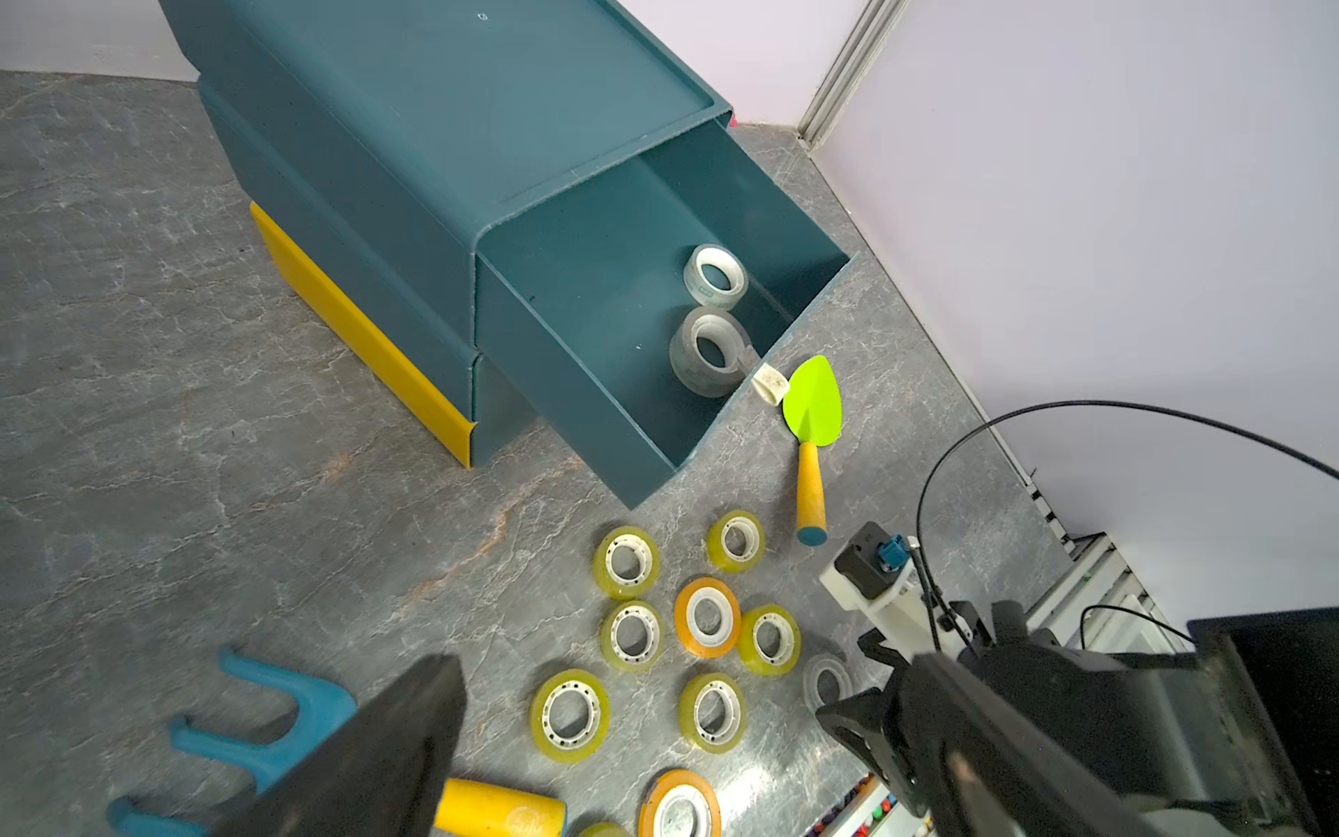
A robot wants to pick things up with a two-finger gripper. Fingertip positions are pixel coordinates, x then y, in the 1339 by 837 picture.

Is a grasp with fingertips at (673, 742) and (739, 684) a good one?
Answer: Yes

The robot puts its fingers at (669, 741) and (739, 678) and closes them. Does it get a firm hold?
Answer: Yes

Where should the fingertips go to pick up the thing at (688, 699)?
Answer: [[708, 770], [710, 658]]

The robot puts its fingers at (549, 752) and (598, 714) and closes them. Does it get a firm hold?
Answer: No

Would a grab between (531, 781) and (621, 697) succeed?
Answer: Yes

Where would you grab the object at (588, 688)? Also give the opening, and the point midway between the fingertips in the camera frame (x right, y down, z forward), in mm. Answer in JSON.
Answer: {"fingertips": [[552, 783], [582, 654]], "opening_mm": 68, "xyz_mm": [-69, 184, 304]}

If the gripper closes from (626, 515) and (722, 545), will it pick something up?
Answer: No

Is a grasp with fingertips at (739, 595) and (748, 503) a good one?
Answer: Yes

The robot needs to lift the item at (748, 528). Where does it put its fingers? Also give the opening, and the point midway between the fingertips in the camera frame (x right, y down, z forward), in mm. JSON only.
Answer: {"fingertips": [[713, 507], [750, 582]], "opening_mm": 65, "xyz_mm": [49, 106, 401]}

